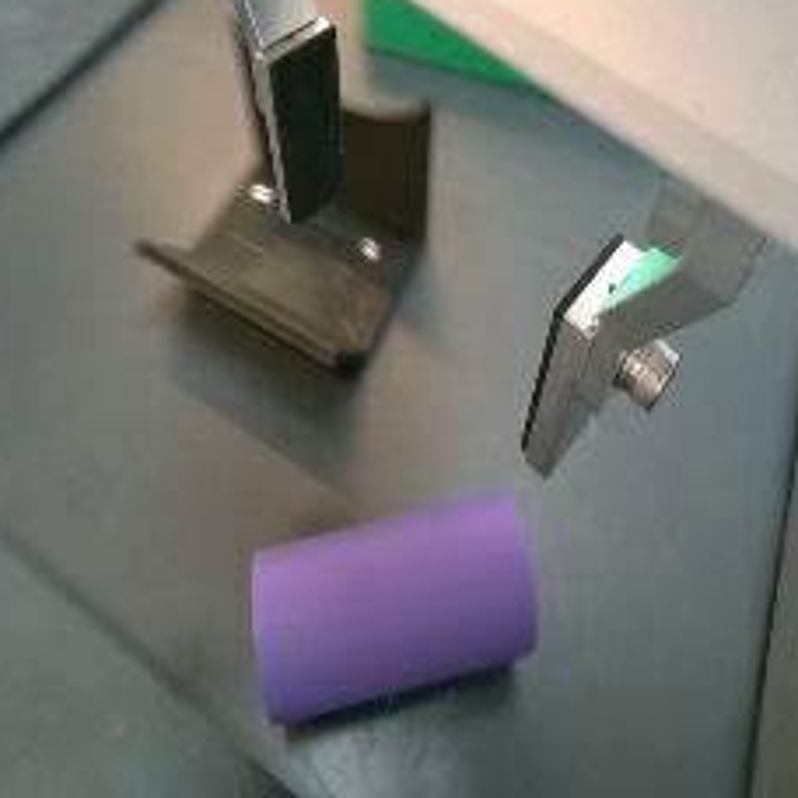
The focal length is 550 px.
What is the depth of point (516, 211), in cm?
33.7
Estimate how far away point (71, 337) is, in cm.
30.2
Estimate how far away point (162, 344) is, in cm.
29.9
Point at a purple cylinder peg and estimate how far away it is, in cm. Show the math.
Location: (365, 614)
Edges: (257, 641), (532, 572)
Span in the image = sqrt((532 - 257)**2 + (641 - 572)**2) = 284 px
Physical span ~ 9.8 cm
Distance = focal length * physical span / span in the image = 550 * 9.8 / 284 = 19.0 cm
